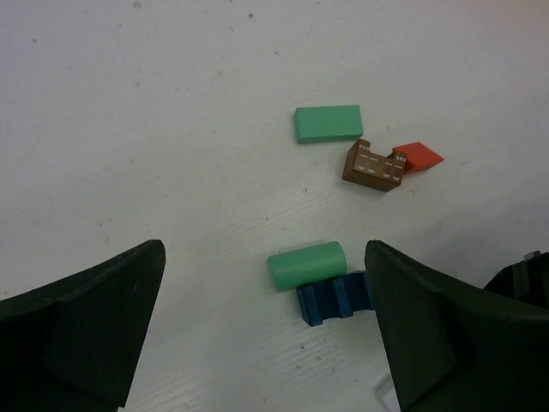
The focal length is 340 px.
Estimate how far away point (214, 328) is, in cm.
27.1
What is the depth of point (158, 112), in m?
0.298
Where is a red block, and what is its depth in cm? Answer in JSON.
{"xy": [422, 158], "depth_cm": 29.7}
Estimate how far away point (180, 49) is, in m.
0.311
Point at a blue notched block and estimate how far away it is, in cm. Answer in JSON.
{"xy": [338, 296], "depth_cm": 25.9}
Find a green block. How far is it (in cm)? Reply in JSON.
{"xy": [330, 124], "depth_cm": 30.0}
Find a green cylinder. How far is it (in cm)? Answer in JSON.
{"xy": [310, 265], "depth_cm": 26.2}
